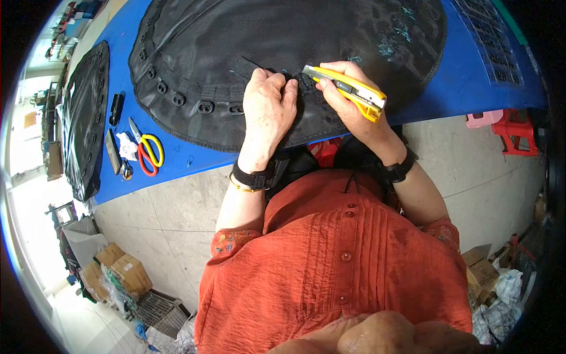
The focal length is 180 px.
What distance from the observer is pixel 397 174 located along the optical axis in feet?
0.83

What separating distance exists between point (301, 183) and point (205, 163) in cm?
22.2

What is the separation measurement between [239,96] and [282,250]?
0.889 ft

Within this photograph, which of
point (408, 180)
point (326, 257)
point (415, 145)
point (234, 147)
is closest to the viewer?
point (326, 257)

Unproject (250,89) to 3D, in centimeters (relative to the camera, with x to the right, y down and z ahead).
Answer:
(-4.7, -12.8, 25.8)

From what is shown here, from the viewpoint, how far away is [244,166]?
27.7 centimetres

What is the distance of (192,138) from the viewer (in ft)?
1.15

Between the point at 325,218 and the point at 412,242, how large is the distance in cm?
12.6

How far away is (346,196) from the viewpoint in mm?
323

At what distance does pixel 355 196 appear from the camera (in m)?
0.31

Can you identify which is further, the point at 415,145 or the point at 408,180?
the point at 415,145

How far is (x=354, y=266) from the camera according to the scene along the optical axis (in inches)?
7.44

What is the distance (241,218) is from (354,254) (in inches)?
7.98

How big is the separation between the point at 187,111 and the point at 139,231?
7.697 feet

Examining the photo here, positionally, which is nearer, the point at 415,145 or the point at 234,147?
the point at 234,147

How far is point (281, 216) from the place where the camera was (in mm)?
378

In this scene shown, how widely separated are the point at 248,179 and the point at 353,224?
16.8cm

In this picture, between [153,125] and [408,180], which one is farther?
[153,125]

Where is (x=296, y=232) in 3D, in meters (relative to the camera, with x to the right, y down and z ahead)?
(0.020, 0.077, 0.226)

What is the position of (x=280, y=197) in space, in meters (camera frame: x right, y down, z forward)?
(-0.002, 0.059, 0.434)

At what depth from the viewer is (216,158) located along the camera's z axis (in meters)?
0.36

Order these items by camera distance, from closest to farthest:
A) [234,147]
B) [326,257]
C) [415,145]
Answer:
[326,257]
[234,147]
[415,145]

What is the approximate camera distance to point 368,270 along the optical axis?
0.582ft
